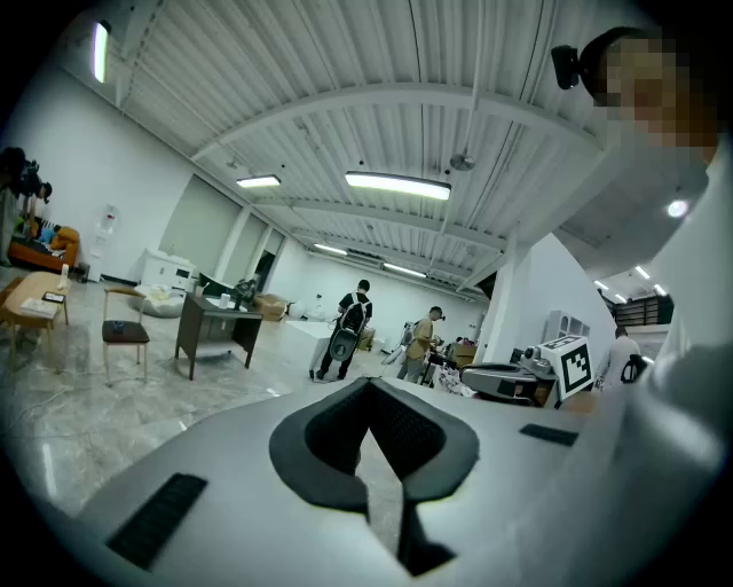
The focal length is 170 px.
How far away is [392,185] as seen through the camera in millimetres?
1716

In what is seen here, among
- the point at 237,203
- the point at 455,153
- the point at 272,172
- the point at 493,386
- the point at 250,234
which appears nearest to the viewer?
the point at 493,386

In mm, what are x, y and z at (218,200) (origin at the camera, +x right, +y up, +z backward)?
(-3646, 2294, -3158)

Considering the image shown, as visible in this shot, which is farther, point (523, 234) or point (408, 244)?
point (408, 244)

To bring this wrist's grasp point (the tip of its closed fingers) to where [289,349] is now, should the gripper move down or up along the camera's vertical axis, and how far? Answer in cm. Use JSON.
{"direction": "down", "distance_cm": 84.9}

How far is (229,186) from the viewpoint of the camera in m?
3.143

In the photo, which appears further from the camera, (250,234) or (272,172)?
(250,234)

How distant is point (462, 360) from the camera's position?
2881 millimetres

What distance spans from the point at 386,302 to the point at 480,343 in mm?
3025

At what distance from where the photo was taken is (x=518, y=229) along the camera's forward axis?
182.9 cm

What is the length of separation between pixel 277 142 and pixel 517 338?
13.092ft

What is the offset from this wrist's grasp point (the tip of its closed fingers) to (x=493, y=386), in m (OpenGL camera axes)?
(0.147, -0.061, -0.062)

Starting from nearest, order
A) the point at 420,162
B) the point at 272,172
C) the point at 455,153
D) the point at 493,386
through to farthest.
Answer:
the point at 493,386, the point at 455,153, the point at 420,162, the point at 272,172

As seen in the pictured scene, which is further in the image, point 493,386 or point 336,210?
point 336,210

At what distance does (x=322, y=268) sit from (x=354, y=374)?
139.00 inches

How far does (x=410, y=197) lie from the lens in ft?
7.606

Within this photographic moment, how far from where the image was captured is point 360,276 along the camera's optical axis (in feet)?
17.076

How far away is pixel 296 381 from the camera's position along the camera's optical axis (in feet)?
6.828

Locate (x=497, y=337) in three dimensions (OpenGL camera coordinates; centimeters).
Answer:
(151.6, -51.1, -172.1)

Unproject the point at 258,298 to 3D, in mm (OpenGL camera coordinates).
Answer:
(-2945, -130, -4239)

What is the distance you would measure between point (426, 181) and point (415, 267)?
127.16 inches

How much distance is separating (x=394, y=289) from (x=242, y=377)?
4.400m

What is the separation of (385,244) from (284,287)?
10.779ft

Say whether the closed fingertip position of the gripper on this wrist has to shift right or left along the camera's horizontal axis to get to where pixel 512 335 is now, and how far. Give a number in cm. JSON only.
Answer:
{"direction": "right", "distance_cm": 167.7}

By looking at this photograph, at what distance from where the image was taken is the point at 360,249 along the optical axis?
184.67 inches

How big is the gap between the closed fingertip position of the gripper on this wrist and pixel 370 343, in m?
5.241

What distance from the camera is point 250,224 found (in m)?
4.304
